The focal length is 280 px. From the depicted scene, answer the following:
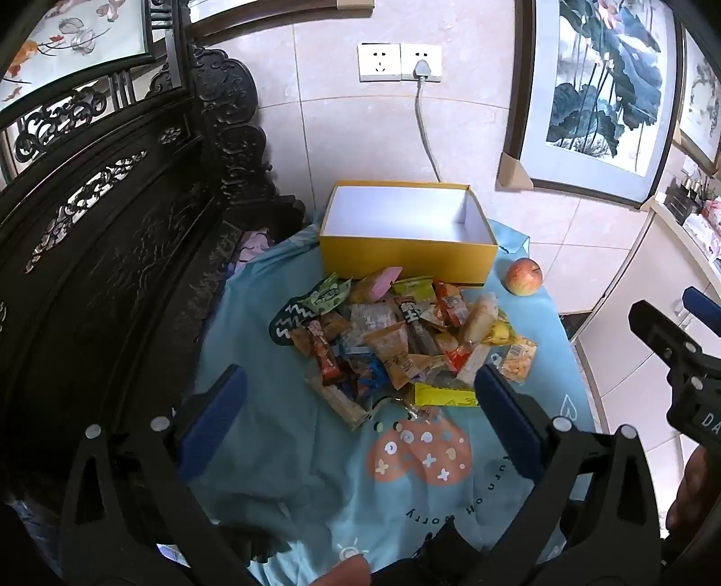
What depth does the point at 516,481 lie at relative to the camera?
0.909 ft

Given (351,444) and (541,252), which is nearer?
(351,444)

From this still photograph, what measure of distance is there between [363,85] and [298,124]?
0.168m

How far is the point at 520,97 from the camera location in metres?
0.421

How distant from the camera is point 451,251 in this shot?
1.553 feet

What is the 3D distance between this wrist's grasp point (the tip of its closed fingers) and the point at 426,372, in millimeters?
288

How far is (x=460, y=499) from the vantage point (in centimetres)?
27.6

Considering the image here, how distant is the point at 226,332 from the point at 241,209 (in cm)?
30.0

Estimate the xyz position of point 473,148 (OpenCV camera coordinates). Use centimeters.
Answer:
(27.3, -33.2, 56.3)

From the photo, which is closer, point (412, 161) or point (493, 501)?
point (493, 501)

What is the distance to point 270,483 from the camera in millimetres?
292

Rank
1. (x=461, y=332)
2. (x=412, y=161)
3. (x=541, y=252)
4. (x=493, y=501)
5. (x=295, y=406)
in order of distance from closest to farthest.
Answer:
(x=493, y=501), (x=295, y=406), (x=461, y=332), (x=412, y=161), (x=541, y=252)

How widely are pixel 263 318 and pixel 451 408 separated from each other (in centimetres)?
37.2

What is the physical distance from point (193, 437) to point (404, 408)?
0.366m

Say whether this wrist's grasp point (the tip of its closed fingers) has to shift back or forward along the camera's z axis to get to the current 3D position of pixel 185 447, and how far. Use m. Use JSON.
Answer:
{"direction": "back", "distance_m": 0.073}

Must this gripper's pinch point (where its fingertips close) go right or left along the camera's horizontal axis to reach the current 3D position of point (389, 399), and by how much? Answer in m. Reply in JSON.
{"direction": "right", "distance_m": 0.045}

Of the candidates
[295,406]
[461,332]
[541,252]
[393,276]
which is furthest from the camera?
[541,252]

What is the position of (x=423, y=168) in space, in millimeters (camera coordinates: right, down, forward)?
(154, -287, 614)

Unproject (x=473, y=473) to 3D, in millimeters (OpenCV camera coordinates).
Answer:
(160, 261, 300)

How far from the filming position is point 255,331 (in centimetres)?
48.8

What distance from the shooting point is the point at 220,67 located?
13.81 inches

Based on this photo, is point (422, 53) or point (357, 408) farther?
point (422, 53)

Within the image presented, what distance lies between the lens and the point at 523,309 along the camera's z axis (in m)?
0.493

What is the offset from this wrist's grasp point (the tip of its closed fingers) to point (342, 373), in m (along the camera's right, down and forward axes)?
(-0.024, 0.093, 0.268)

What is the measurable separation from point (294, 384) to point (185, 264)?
0.989ft

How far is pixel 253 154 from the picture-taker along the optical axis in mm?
506

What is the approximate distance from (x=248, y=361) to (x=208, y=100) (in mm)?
515
